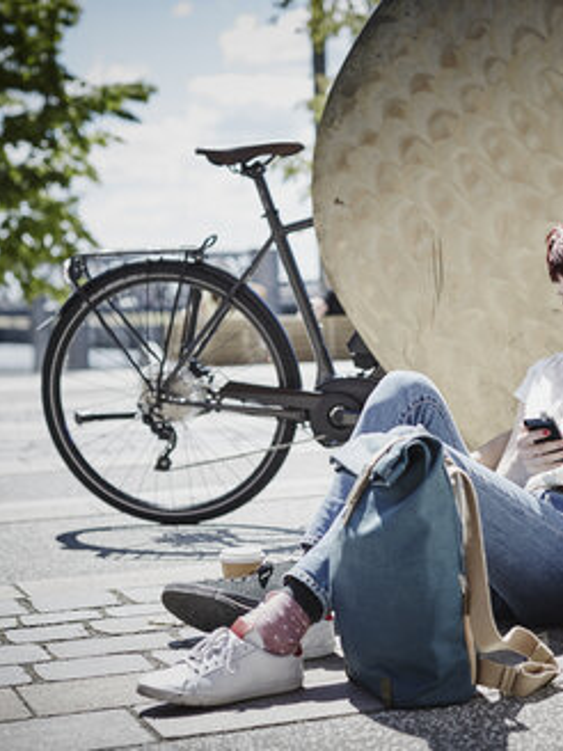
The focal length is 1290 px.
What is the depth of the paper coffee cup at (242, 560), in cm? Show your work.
Opposite edges: (218, 559), (265, 559)
Real size ≈ 11.8 cm
Apparent size = 265 − 218 = 47 px
Distance from the camera = focal length × real size ÷ apparent size = 1290 × 11.8 ÷ 47 = 323.9 cm
